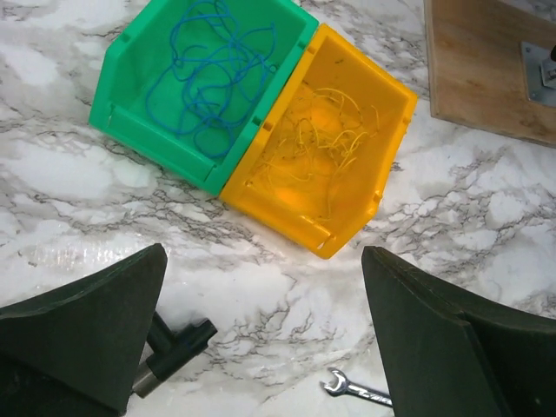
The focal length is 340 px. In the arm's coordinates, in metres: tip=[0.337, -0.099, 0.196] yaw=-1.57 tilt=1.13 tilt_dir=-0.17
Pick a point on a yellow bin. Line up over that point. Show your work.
Yellow bin: pixel (309, 177)
Where the gripper would land: (208, 273)
Gap right in the picture: about 0.101 m
Gap up in the picture: about 0.103 m
Picture right, in the arm's axes = (cos(yaw), sin(yaw)) = (cos(-1.57), sin(-1.57)) = (0.001, -1.000)
Picture up, in the arm's axes = (-sin(yaw), cos(yaw)) = (1.000, 0.001)
Move = gap right * picture right + gap up * picture up = 0.101 * (0.001, -1.000) + 0.103 * (1.000, 0.001) = (0.103, -0.101) m
New position = tip + move = (0.337, -0.099) + (0.103, -0.101) = (0.440, -0.200) m
Length of the move = sqrt(0.103^2 + (-0.101)^2) = 0.144 m
Lined up to begin with (within 0.02 m)? 0.144 >= 0.02, so no
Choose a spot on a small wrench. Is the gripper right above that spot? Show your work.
Small wrench: pixel (344, 386)
Where the gripper would land: (208, 273)
Gap right in the picture: about 0.138 m
Gap up in the picture: about -0.107 m
Picture right, in the arm's axes = (cos(yaw), sin(yaw)) = (cos(-1.57), sin(-1.57)) = (0.001, -1.000)
Picture up, in the arm's axes = (-sin(yaw), cos(yaw)) = (1.000, 0.001)
Move = gap right * picture right + gap up * picture up = 0.138 * (0.001, -1.000) + (-0.107) * (1.000, 0.001) = (-0.107, -0.138) m
New position = tip + move = (0.337, -0.099) + (-0.107, -0.138) = (0.230, -0.237) m
Length of the move = sqrt((-0.107)^2 + (-0.138)^2) = 0.175 m
Lined up (within 0.02 m)? 0.175 >= 0.02, so no
